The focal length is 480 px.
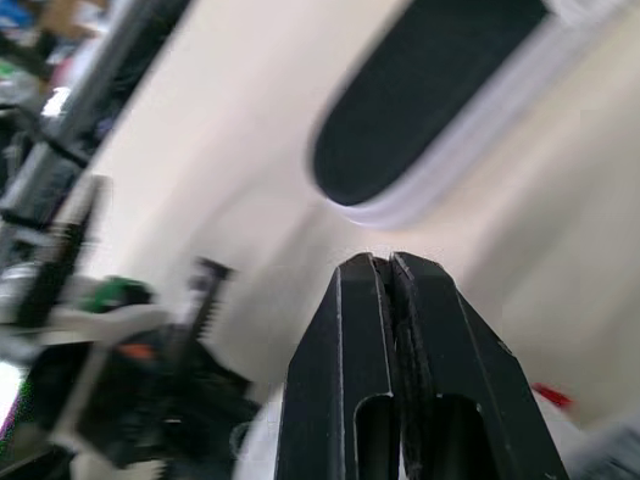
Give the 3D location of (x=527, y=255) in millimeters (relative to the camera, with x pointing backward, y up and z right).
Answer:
(-156, -5, 70)

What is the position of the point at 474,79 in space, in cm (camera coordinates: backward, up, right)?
(-17.4, 6.0, 5.8)

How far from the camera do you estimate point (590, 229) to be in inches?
5.66

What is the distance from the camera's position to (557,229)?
151 millimetres

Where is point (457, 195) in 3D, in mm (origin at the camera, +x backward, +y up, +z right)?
(-187, 18, 55)

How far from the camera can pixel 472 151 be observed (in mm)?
183

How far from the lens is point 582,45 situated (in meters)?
0.169

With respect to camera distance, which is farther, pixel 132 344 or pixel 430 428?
pixel 132 344

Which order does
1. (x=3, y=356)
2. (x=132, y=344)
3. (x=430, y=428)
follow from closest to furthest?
(x=430, y=428)
(x=3, y=356)
(x=132, y=344)

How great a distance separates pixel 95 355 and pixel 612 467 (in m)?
0.167

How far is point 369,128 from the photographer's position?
21.0cm

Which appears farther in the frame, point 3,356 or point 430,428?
point 3,356

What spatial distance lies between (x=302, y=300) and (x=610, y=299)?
0.449 feet

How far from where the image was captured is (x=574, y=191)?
15.2 cm

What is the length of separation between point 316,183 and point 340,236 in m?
0.028

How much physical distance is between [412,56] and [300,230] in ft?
0.340

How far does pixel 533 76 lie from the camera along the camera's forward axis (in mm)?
171

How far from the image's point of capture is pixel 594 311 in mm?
133

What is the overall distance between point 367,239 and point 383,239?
0.033 feet

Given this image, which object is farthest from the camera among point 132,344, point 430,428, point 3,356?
point 132,344

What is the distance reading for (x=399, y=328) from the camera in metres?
0.075
